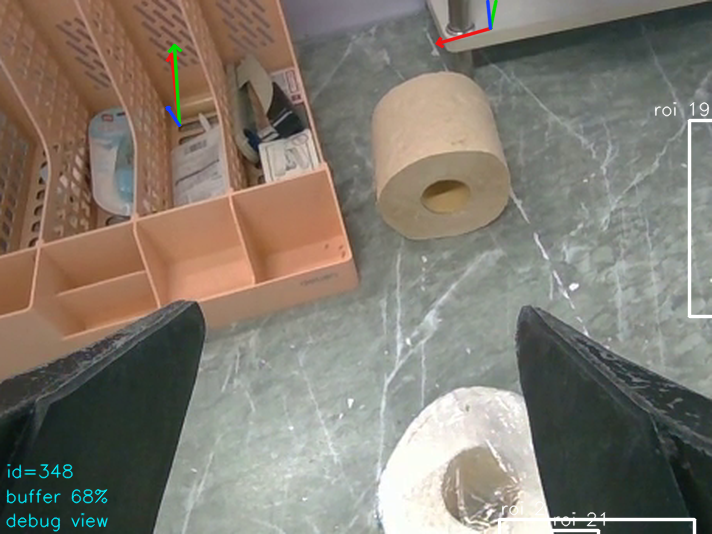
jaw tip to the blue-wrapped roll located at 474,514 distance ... 19.9 cm.
